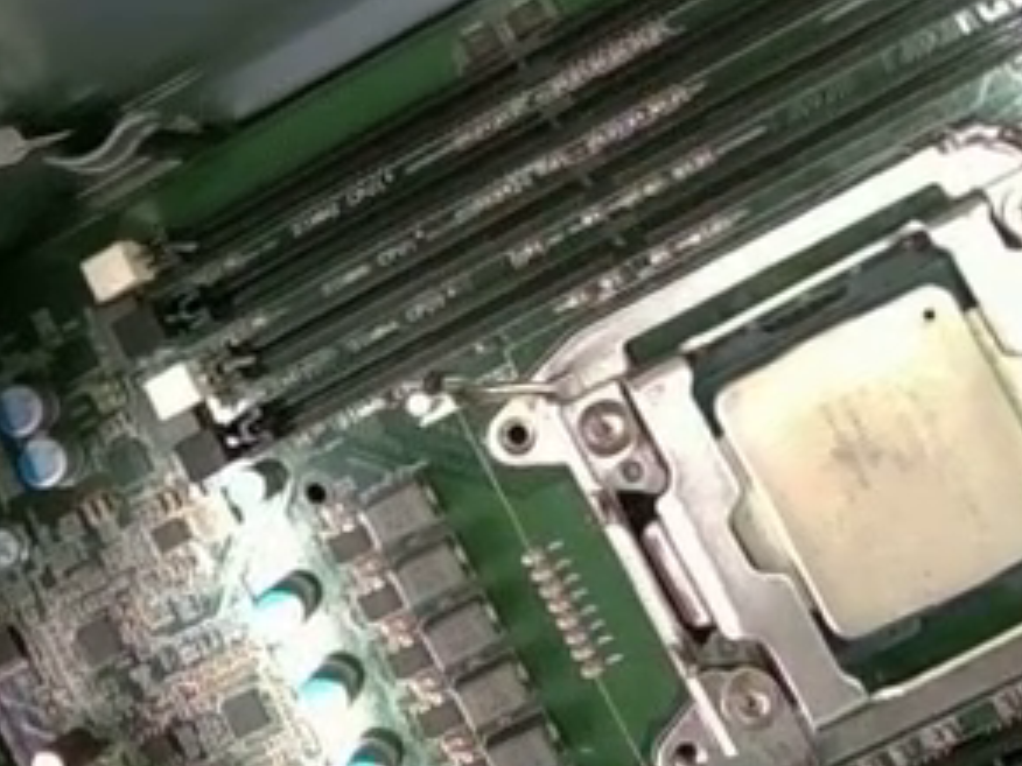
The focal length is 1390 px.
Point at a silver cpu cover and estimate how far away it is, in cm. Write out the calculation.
Position in the image: (908, 403)
Endpoints: (773, 229), (1010, 682)
Size in the image = sqrt((1010 - 773)**2 + (682 - 229)**2) = 511 px
Physical size ~ 7.6 cm
Depth = focal length * physical size / size in the image = 1390 * 7.6 / 511 = 20.7 cm
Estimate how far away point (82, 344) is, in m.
0.225
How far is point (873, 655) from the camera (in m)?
0.207
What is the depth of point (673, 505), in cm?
20.5
